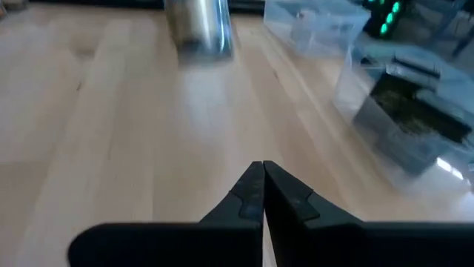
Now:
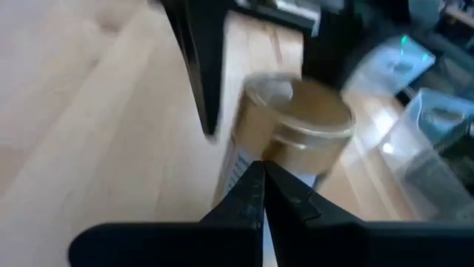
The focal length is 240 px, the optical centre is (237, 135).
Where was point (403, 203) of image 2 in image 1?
[354, 139]
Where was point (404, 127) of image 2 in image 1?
[346, 79]
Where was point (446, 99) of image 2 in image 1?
[373, 47]
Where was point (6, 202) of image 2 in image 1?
[45, 197]
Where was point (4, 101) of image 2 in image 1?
[19, 131]
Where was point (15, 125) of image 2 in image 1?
[33, 146]
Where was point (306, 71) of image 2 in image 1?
moved
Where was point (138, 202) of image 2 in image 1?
[139, 179]
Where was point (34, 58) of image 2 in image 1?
[30, 92]
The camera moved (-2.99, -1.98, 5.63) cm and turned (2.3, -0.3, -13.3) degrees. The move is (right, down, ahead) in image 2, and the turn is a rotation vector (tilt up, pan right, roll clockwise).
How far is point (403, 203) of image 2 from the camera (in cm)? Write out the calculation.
Match in image 1: (354, 139)
Lens distortion: small
With the camera's turn undone = (354, 139) rotated by (-2.3, 0.3, 13.3) degrees = (351, 176)
Disparity in x = 351 - 403 = -52 px
Pixels from centre = 351 - 237 = 114 px
Depth = (focal length * move right - pixels from centre * move ahead) / disparity = (240 * (-2.99) - 114 * 5.63) / (-52) = (-717.6 - 641.82) / (-52) = -1359.42 / (-52) = 26.1 cm
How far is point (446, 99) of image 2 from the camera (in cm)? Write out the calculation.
Match in image 1: (373, 47)
Lens distortion: small
With the camera's turn undone = (373, 47) rotated by (-2.3, 0.3, 13.3) degrees = (389, 91)
Disparity in x = 389 - 446 = -57 px
Pixels from centre = 389 - 237 = 152 px
Depth = (focal length * move right - pixels from centre * move ahead) / disparity = (240 * (-2.99) - 152 * 5.63) / (-57) = (-717.6 - 855.76) / (-57) = -1573.36 / (-57) = 27.6 cm
